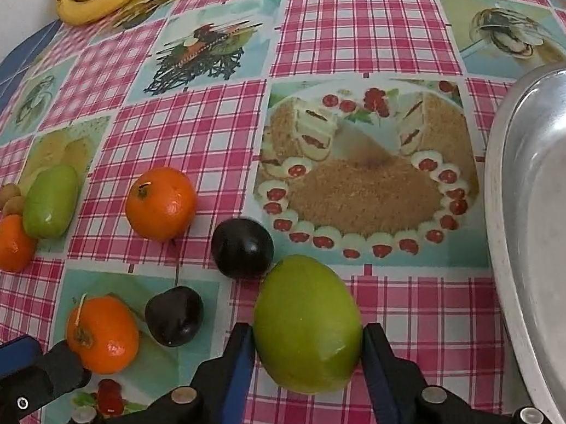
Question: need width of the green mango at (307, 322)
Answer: About 3.7 centimetres.

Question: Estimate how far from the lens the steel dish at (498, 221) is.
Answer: About 10.5 centimetres.

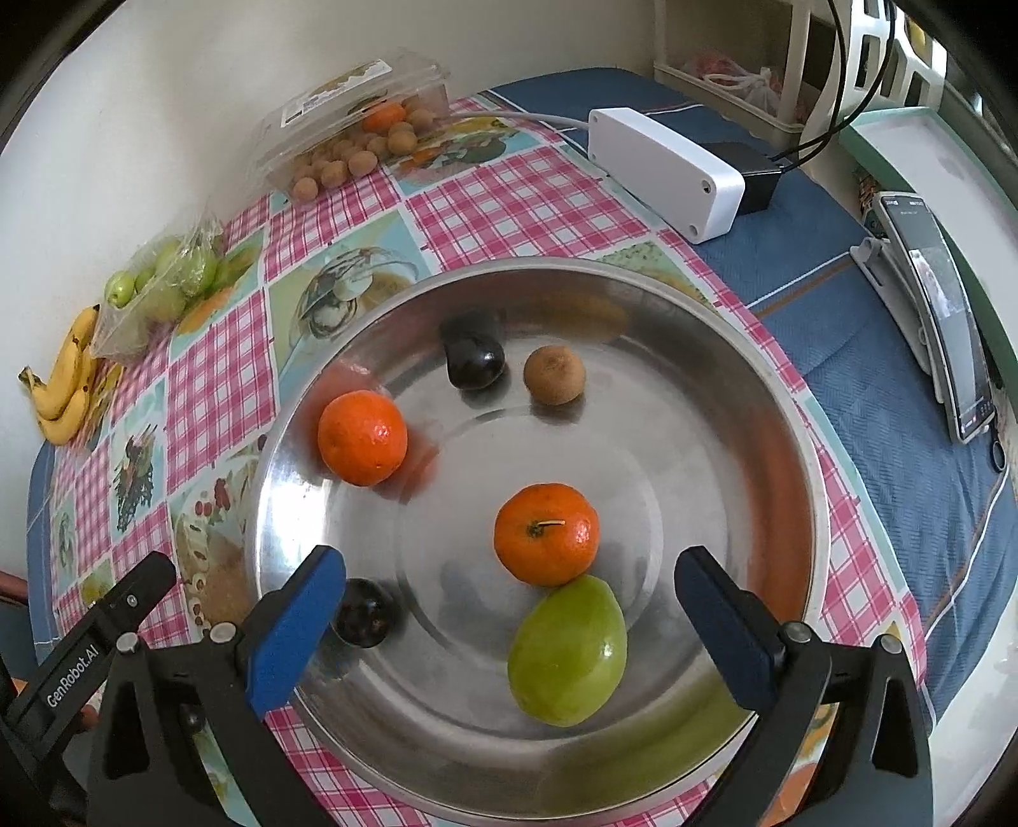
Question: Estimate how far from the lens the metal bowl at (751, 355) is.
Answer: About 12.7 centimetres.

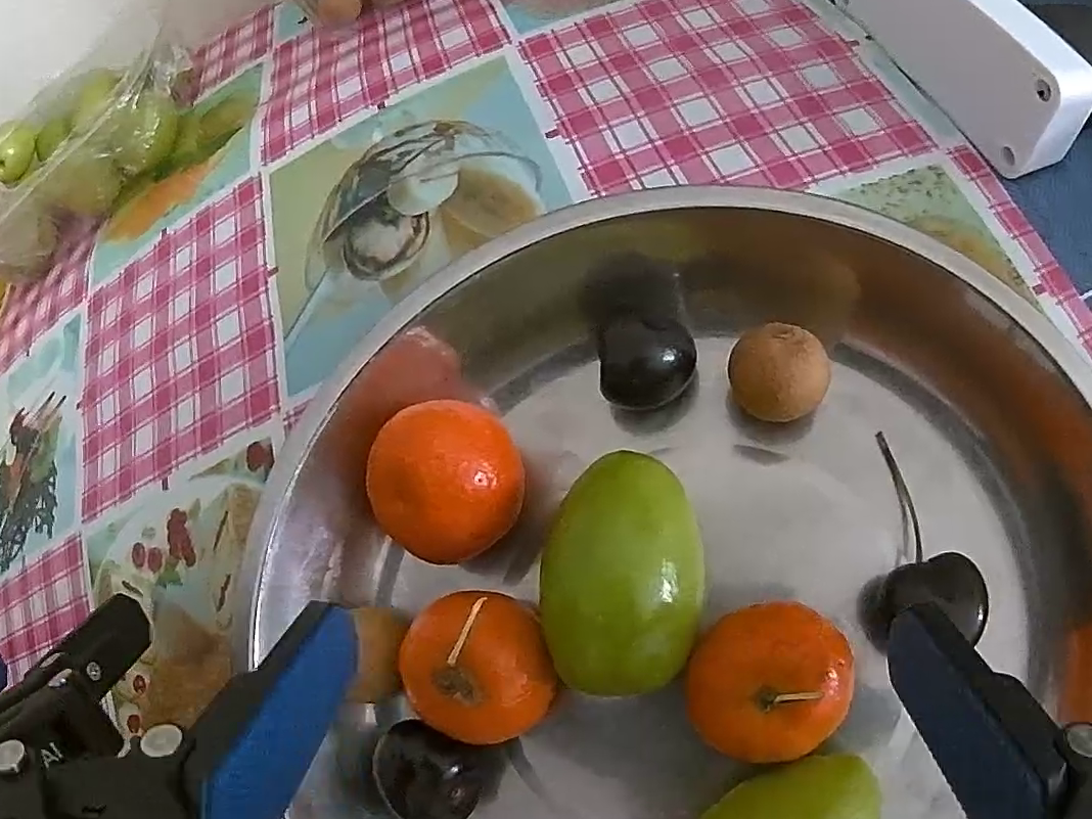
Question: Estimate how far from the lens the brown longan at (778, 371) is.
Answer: About 14.5 centimetres.

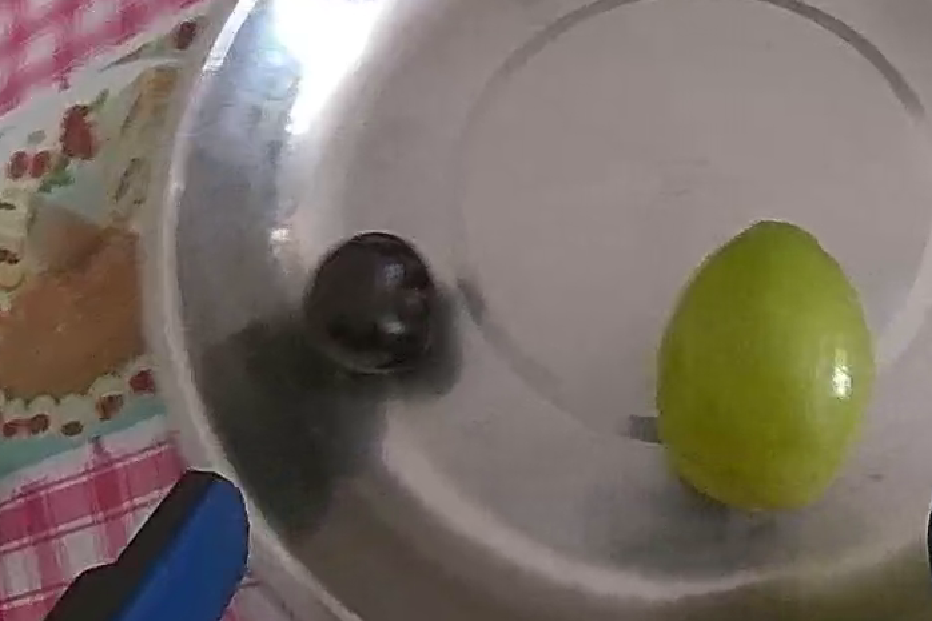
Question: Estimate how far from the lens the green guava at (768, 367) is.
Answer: About 12.9 centimetres.

